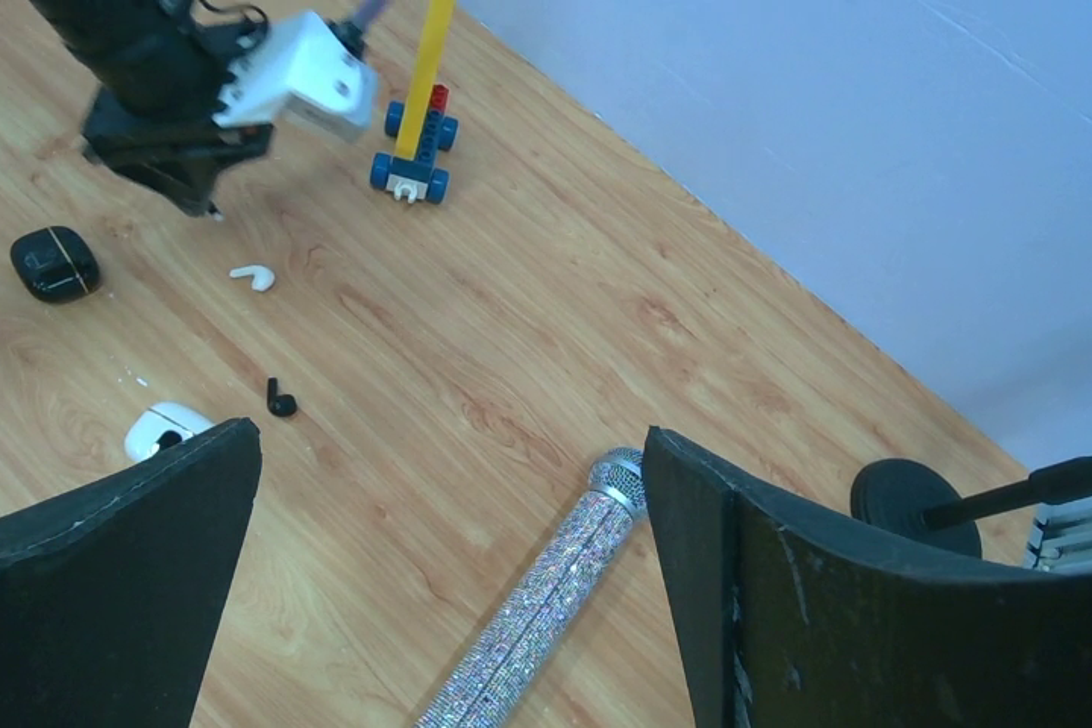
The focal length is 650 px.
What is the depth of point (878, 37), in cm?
46.8
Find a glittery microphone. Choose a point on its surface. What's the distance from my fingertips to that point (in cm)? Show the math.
Where the fingertips would meet: pixel (448, 439), depth ≈ 14.9 cm
Glittery microphone: pixel (483, 690), depth ≈ 35.6 cm
Ahead = object depth - fingertip depth = 35.6 - 14.9 = 20.7 cm
Right of the fingertips ≈ 1.1 cm
Down from the fingertips ≈ 16.4 cm
Straight-line distance = √(ahead² + right² + down²) = √(20.7² + 1.1² + 16.4²) = 26.4 cm
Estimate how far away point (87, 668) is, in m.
0.08
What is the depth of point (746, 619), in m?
0.09
